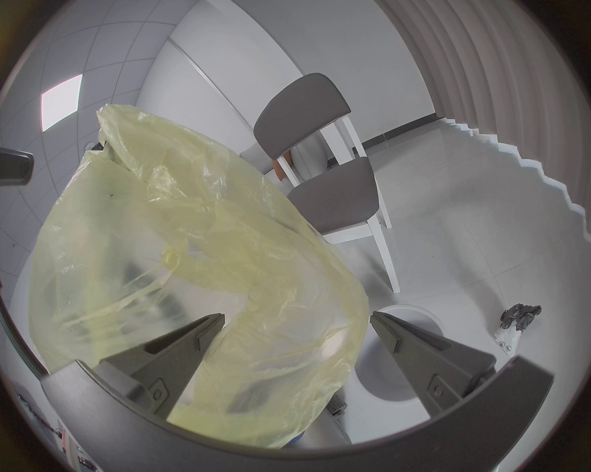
How much farther than the spot at pixel x=395, y=201 is the spot at pixel x=407, y=167 from the camera (cm)? Digits only. -> 13.5
How much farther than the spot at pixel x=277, y=100 is the spot at pixel x=216, y=111 from the camera (cm)? Digits only. -> 115.1
How much farther than the spot at pixel x=278, y=138 is the spot at pixel x=315, y=161 from the camera (cm)? Digits only. -> 65.2
Work out how far the spot at pixel x=407, y=167 is from the spot at pixel x=395, y=201. Use cm. Digits only. -> 42.4
How far do you reckon the spot at pixel x=216, y=111 is from the spot at pixel x=341, y=139 (cm)? Digits only. -> 177.1
Depth estimate for the spot at pixel x=341, y=139, please. Use cm. Digits only. -> 109.9
